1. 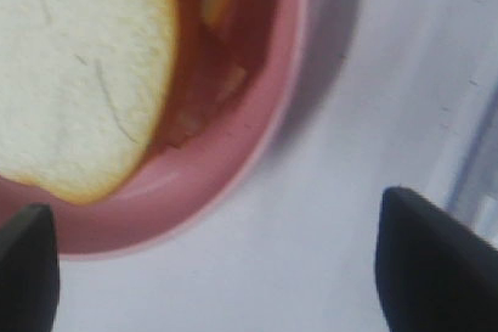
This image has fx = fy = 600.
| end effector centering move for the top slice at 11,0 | left by 2.4 inches, up by 1.0 inches |
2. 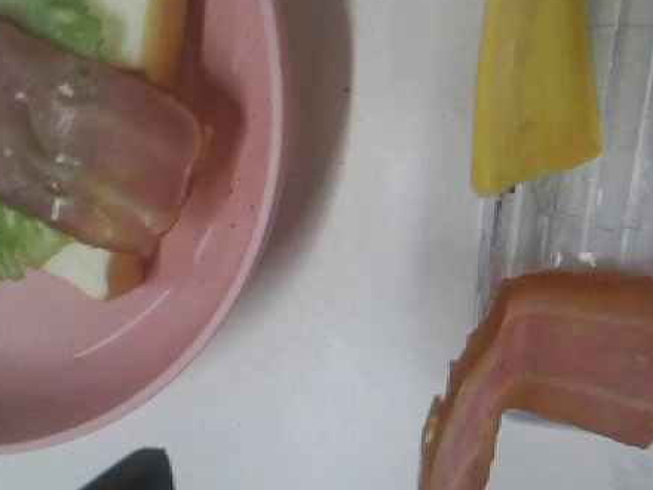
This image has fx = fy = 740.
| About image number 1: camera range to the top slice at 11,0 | 7.9 inches |
